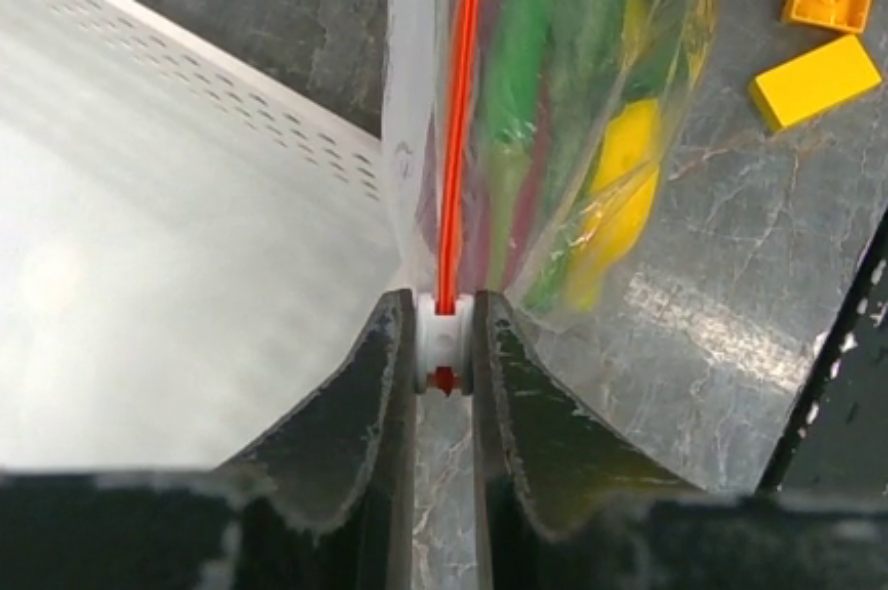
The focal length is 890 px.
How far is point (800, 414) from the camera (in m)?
0.364
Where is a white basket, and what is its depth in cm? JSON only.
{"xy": [31, 259], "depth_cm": 37.7}
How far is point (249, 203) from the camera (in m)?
0.381
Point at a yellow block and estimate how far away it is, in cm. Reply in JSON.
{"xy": [827, 74], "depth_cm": 38.0}
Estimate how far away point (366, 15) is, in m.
0.402
